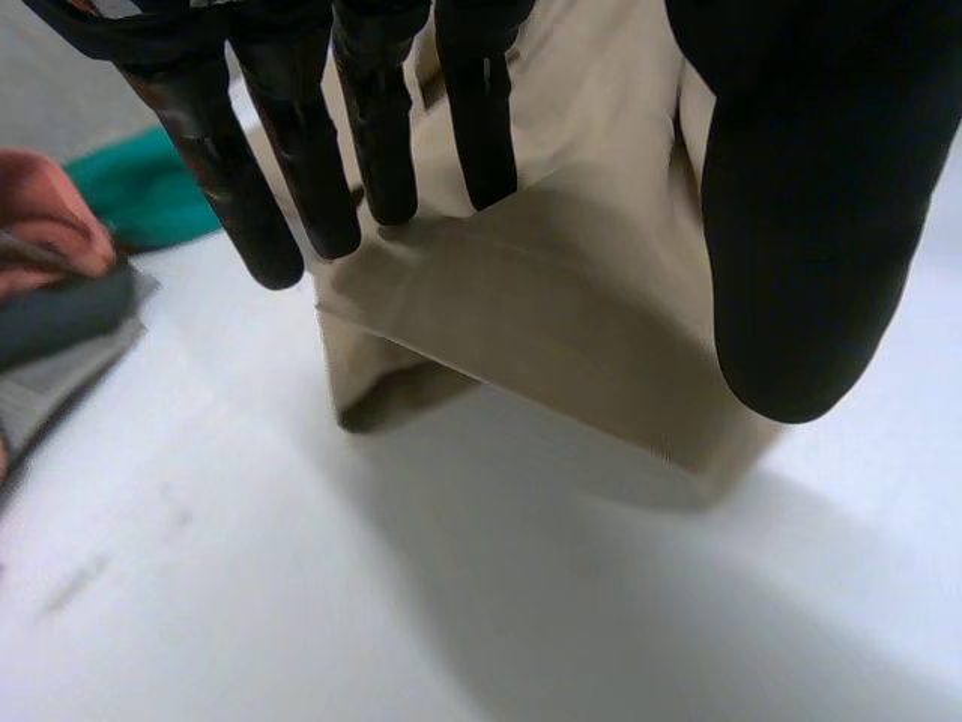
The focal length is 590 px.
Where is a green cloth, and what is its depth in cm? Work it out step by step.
Pixel: (139, 187)
Edge pixels: (113, 146), (171, 245)
Apparent span = sqrt((171 - 113)^2 + (245 - 146)^2) = 115 px
Actual span ≈ 7.9 cm
Distance = focal length * actual span / apparent span = 590 * 7.9 / 115 = 40.5 cm
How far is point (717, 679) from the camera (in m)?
0.143
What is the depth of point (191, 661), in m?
0.183
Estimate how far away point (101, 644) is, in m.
0.198
